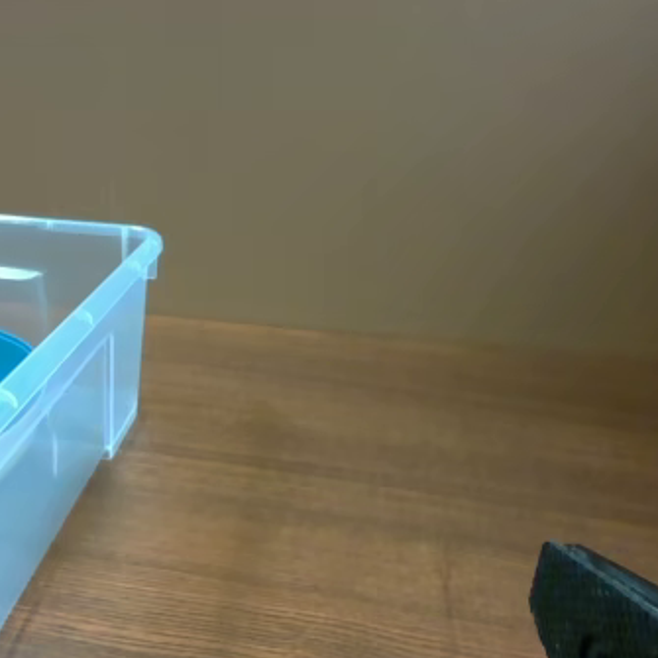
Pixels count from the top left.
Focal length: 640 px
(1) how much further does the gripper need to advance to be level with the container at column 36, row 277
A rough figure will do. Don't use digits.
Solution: Thirty-six centimetres.
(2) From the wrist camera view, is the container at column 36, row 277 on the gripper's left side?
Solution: Yes.
